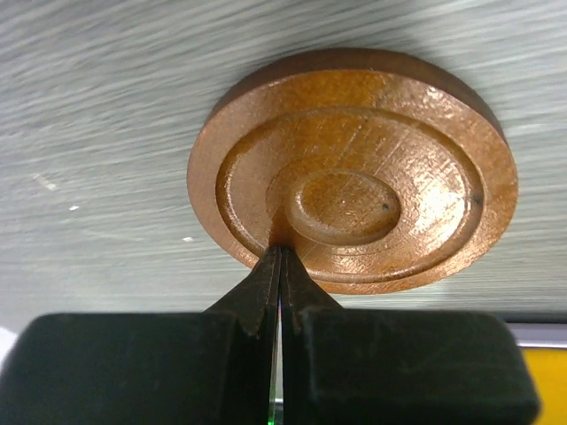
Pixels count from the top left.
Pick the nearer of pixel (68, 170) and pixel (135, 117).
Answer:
pixel (135, 117)
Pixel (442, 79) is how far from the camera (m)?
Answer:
0.087 meters
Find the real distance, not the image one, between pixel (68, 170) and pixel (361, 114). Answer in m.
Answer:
0.123 meters
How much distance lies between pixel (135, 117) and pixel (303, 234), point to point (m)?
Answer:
0.073 meters
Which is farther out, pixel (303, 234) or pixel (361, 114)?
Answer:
pixel (303, 234)
